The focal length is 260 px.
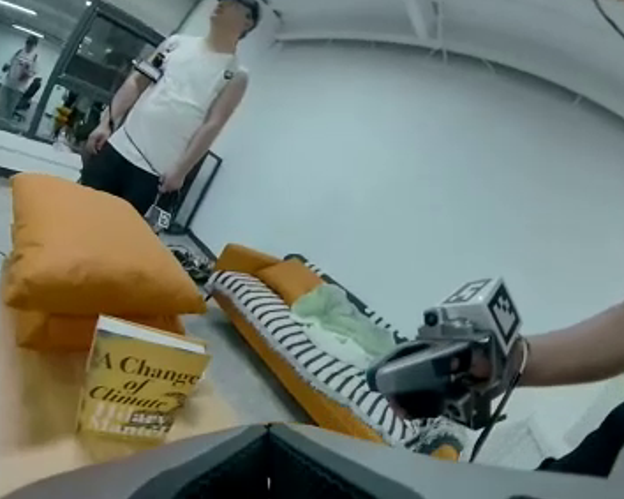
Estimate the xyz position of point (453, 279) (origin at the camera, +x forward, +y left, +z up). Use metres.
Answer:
(1.544, -0.855, -0.156)

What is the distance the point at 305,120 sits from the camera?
2.427 metres

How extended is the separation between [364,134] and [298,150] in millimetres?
595

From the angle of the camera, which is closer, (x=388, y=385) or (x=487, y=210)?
(x=388, y=385)

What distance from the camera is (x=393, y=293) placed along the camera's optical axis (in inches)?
66.73

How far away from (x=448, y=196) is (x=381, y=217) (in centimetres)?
45.7

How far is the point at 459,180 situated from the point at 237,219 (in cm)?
191.1

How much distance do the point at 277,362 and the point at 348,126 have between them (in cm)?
190.5

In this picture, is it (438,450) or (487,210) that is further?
(487,210)

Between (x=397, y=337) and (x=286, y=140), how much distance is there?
1.969 m

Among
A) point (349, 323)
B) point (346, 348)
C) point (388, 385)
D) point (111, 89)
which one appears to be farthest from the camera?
point (111, 89)

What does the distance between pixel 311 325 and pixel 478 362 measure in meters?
1.234

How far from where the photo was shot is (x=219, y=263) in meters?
1.625

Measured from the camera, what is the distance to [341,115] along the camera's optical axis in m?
2.248

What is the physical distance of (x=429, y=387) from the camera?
218 mm

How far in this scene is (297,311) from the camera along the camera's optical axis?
1474mm

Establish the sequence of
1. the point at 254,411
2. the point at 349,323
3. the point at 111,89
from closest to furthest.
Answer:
1. the point at 254,411
2. the point at 349,323
3. the point at 111,89

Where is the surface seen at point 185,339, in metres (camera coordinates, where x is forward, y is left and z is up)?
(0.333, 0.177, -0.124)

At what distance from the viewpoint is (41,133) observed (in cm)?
192.0

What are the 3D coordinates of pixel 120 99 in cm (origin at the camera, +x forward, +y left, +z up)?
(90.8, 76.3, 67.4)

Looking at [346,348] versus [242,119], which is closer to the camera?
[346,348]

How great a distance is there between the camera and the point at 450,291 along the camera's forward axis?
5.034ft

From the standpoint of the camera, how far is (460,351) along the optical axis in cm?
23.0
